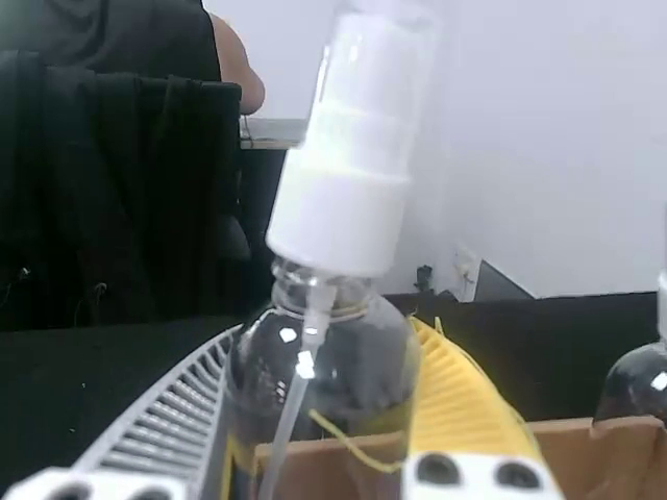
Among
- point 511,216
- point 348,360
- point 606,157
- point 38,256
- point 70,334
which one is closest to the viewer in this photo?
point 348,360

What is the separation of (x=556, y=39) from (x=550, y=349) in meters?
0.868

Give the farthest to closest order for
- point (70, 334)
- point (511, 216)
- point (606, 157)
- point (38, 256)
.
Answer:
point (511, 216) → point (606, 157) → point (38, 256) → point (70, 334)

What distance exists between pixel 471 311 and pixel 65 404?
0.949 ft

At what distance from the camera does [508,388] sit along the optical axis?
294 millimetres

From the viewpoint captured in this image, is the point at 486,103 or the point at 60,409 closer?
the point at 60,409

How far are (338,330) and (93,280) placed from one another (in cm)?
42.2

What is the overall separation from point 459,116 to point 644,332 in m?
1.120

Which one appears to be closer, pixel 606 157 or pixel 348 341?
pixel 348 341

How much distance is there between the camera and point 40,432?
0.802ft

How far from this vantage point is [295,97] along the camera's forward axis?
1.560 meters

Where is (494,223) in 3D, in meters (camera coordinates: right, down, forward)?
(0.453, -0.053, 1.243)

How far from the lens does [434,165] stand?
1548mm

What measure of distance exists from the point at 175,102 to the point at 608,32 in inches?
31.18

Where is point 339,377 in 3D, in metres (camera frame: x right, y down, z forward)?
(0.003, 0.026, 0.092)

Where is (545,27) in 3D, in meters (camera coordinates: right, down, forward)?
(0.473, -0.456, 1.005)

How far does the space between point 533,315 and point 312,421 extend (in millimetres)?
334

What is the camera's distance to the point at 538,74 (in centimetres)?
103.9

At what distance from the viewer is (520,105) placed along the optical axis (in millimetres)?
1106

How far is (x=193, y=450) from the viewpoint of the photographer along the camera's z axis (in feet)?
0.273

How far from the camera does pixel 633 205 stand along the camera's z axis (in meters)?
0.818

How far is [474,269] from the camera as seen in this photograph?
1.356m

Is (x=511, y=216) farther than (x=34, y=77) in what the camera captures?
Yes
